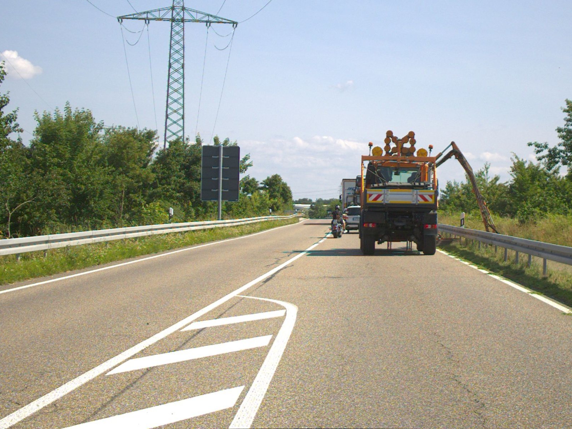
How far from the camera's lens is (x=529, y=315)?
54.7 feet

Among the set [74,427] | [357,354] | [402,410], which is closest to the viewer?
[74,427]

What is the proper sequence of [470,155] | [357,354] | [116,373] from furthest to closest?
[470,155], [357,354], [116,373]

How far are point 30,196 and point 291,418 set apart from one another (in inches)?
1819

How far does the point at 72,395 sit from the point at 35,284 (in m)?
12.9

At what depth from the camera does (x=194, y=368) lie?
438 inches

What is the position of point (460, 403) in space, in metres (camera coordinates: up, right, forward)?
(-1.43, 1.33, 9.34)

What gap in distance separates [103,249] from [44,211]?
86.5 ft

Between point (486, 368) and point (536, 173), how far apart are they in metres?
61.2

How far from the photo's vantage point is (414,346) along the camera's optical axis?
1303cm

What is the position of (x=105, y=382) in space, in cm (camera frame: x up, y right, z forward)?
(-141, -152, 1037)

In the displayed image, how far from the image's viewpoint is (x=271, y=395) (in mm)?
9596

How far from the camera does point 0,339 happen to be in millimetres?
13391

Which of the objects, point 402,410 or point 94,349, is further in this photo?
point 94,349

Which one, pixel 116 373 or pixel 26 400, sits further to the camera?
pixel 116 373

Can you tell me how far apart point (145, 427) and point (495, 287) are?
14530 mm

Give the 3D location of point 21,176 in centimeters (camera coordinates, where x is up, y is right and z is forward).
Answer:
(140, -973, 4516)

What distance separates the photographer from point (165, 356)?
1192cm

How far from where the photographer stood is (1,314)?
1637 cm

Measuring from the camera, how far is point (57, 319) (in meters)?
15.8

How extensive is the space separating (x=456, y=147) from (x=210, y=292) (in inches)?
886

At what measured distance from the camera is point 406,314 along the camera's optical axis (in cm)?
1672

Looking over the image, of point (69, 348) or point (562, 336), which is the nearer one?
point (69, 348)
